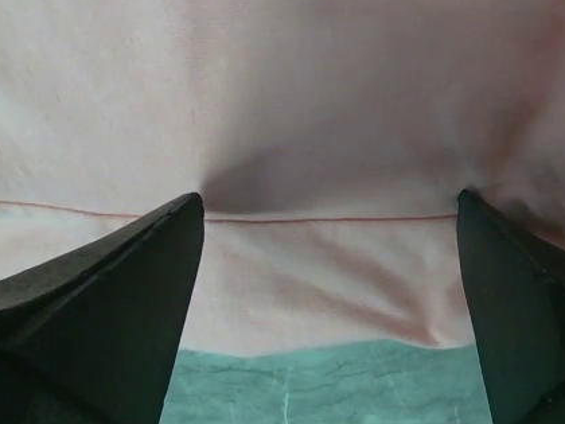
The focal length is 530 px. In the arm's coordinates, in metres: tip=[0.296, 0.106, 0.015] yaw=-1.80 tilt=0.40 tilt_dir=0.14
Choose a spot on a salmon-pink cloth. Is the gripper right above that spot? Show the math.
Salmon-pink cloth: pixel (326, 27)
Where the gripper would land: (332, 194)
Gap right in the picture ≈ 0.000 m
Gap up in the picture ≈ 0.050 m
Picture right, in the arm's axes = (cos(yaw), sin(yaw)) = (cos(-1.80), sin(-1.80)) = (-0.227, -0.974)
Picture up, in the arm's axes = (-sin(yaw), cos(yaw)) = (0.974, -0.227)
Move = gap right * picture right + gap up * picture up = 0.000 * (-0.227, -0.974) + 0.050 * (0.974, -0.227) = (0.049, -0.011) m
Target = tip + move = (0.296, 0.106) + (0.049, -0.011) = (0.345, 0.095) m
Length of the move = sqrt(0.049^2 + (-0.011)^2) = 0.050 m
Lined up (within 0.02 m)? 0.050 >= 0.02, so no
